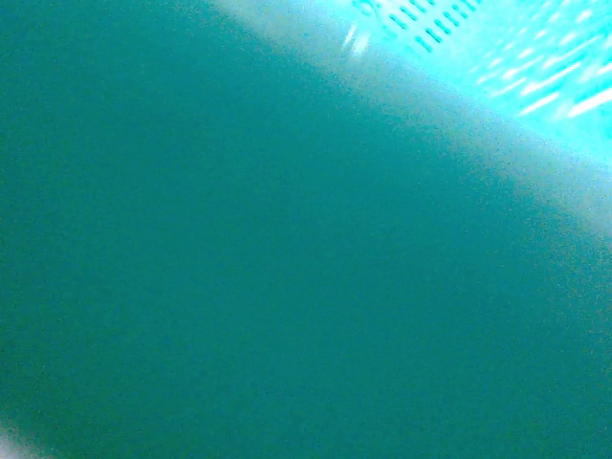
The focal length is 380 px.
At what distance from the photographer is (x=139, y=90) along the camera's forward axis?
2.1 centimetres
